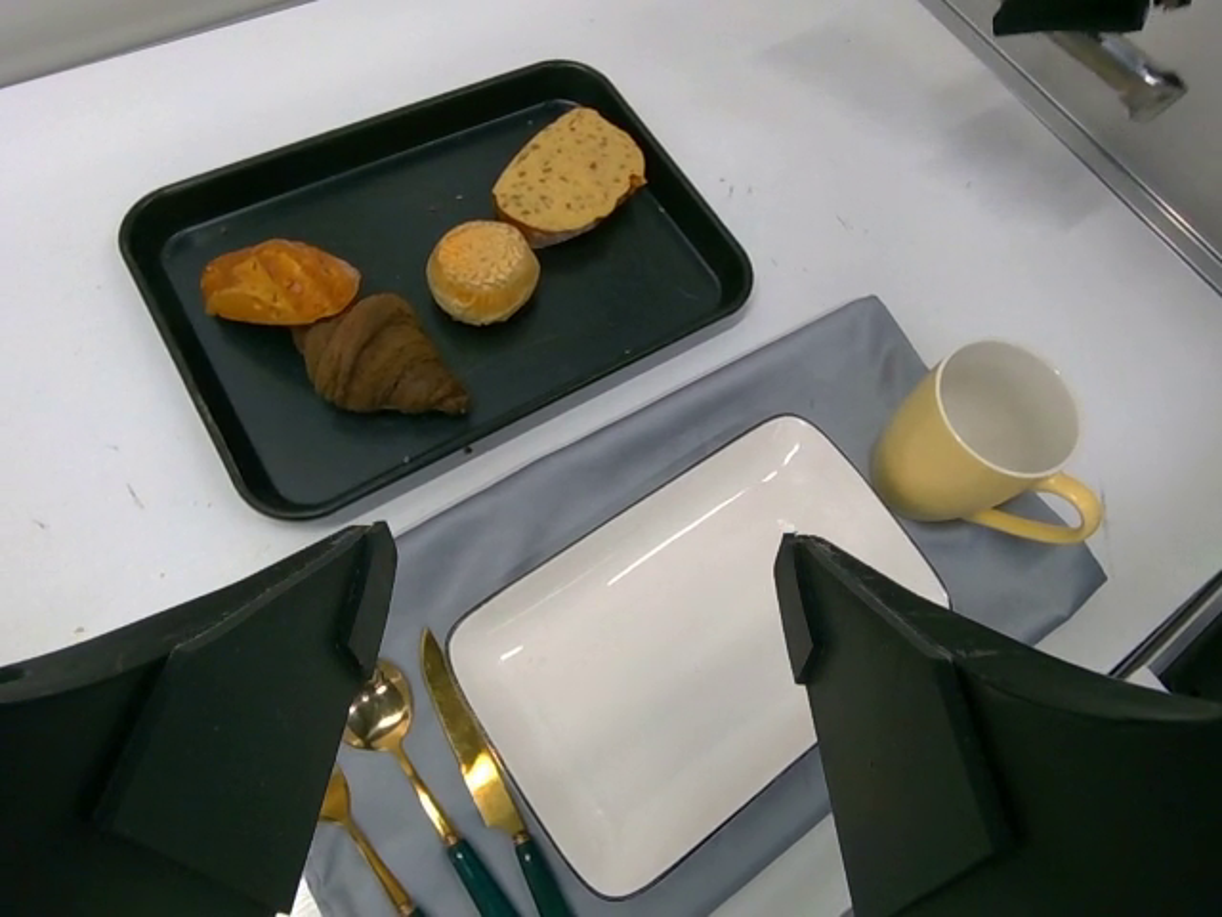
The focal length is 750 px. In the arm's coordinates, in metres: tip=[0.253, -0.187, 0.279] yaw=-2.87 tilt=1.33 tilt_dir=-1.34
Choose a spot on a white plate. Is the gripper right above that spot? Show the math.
White plate: pixel (625, 677)
Where the gripper would land: (524, 710)
Gap right in the image ≈ 0.050 m
Gap up in the image ≈ 0.017 m
Image right, in the arm's axes = (cos(yaw), sin(yaw)) = (cos(-2.87), sin(-2.87)) = (-0.963, -0.268)
Image up, in the arm's axes = (-sin(yaw), cos(yaw)) = (0.268, -0.963)
Move = gap right × image right + gap up × image up = 0.050 × (-0.963, -0.268) + 0.017 × (0.268, -0.963) = (-0.044, -0.030) m
New position = tip + move = (0.253, -0.187) + (-0.044, -0.030) = (0.209, -0.217) m
Length of the move = √((-0.044)² + (-0.030)²) = 0.053 m
Lined up (within 0.02 m)? 0.053 ≥ 0.02, so no
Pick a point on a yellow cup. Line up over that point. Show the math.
Yellow cup: pixel (1007, 409)
Where the gripper would land: (524, 710)
Gap right in the image ≈ 0.258 m
Gap up in the image ≈ 0.159 m
Image right, in the arm's axes = (cos(yaw), sin(yaw)) = (cos(-2.87), sin(-2.87)) = (-0.963, -0.268)
Image up, in the arm's axes = (-sin(yaw), cos(yaw)) = (0.268, -0.963)
Move = gap right × image right + gap up × image up = 0.258 × (-0.963, -0.268) + 0.159 × (0.268, -0.963) = (-0.206, -0.222) m
New position = tip + move = (0.253, -0.187) + (-0.206, -0.222) = (0.047, -0.409) m
Length of the move = √((-0.206)² + (-0.222)²) = 0.303 m
Lined up to begin with (within 0.02 m)? 0.303 ≥ 0.02, so no
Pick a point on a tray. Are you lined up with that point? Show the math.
Tray: pixel (371, 190)
Where the gripper would land: (524, 710)
Gap right in the image ≈ -0.119 m
Gap up in the image ≈ 0.328 m
Image right, in the arm's axes = (cos(yaw), sin(yaw)) = (cos(-2.87), sin(-2.87)) = (-0.963, -0.268)
Image up, in the arm's axes = (-sin(yaw), cos(yaw)) = (0.268, -0.963)
Move = gap right × image right + gap up × image up = -0.119 × (-0.963, -0.268) + 0.328 × (0.268, -0.963) = (0.203, -0.284) m
New position = tip + move = (0.253, -0.187) + (0.203, -0.284) = (0.456, -0.471) m
Length of the move = √(0.203² + (-0.284)²) = 0.349 m
Lined up (within 0.02 m)? 0.349 ≥ 0.02, so no
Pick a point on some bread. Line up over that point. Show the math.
Bread: pixel (579, 170)
Where the gripper would land: (524, 710)
Gap right in the image ≈ 0.017 m
Gap up in the image ≈ 0.342 m
Image right, in the arm's axes = (cos(yaw), sin(yaw)) = (cos(-2.87), sin(-2.87)) = (-0.963, -0.268)
Image up, in the arm's axes = (-sin(yaw), cos(yaw)) = (0.268, -0.963)
Move = gap right × image right + gap up × image up = 0.017 × (-0.963, -0.268) + 0.342 × (0.268, -0.963) = (0.075, -0.334) m
New position = tip + move = (0.253, -0.187) + (0.075, -0.334) = (0.328, -0.521) m
Length of the move = √(0.075² + (-0.334)²) = 0.342 m
Lined up to begin with (within 0.02 m)? 0.342 ≥ 0.02, so no
